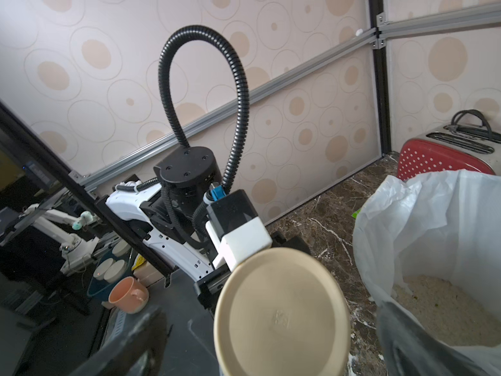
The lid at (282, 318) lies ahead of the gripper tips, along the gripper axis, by 0.02 m.
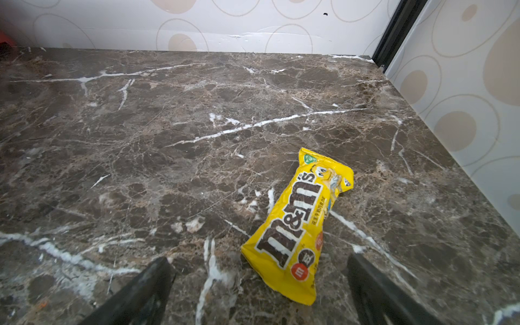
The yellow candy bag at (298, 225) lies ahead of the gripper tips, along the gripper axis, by 0.05 m.
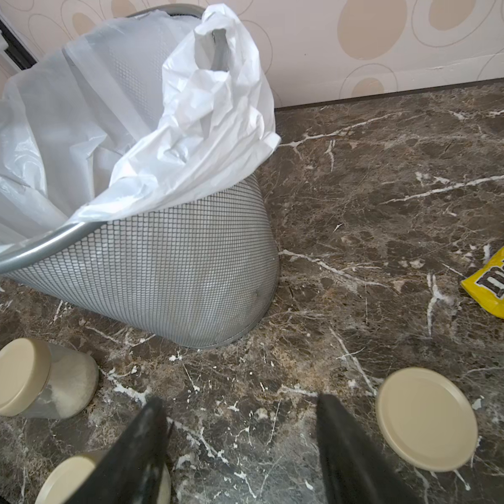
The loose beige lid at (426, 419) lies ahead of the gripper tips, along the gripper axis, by 0.11 m.
